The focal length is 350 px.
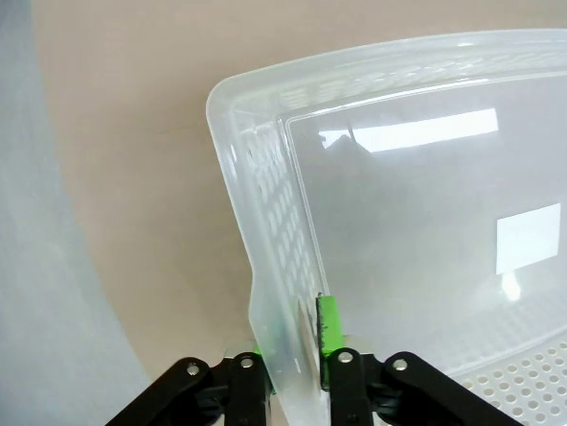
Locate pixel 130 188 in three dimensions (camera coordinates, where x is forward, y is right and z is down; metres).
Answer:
(0.175, -0.082, -0.013)

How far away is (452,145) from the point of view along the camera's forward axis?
0.159 metres

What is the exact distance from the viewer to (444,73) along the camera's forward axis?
14.8 centimetres

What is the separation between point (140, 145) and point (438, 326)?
0.199 m

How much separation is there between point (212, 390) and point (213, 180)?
0.104 metres

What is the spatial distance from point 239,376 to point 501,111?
0.172 meters

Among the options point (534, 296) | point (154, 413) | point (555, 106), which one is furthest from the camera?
point (534, 296)

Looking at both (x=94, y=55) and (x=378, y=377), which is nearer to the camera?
(x=378, y=377)

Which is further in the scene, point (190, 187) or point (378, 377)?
point (190, 187)

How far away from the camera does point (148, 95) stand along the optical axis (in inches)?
6.31

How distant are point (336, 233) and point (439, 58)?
0.334 feet

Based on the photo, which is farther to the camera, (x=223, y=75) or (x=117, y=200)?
(x=117, y=200)

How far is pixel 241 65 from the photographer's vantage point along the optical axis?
6.07 inches

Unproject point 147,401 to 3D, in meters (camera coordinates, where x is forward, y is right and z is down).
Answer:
(0.083, -0.039, 0.053)

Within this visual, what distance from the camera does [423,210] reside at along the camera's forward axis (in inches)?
6.67

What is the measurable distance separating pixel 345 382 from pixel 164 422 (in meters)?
0.052

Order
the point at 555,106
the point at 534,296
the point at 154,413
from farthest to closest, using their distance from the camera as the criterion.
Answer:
1. the point at 534,296
2. the point at 555,106
3. the point at 154,413

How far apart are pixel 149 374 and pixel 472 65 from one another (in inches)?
10.82

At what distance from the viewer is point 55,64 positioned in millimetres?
156

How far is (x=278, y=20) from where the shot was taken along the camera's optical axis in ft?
0.482

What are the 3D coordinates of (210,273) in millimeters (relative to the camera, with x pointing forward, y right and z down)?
(187, -40, 33)

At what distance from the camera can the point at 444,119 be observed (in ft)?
0.510

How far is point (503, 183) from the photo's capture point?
162mm
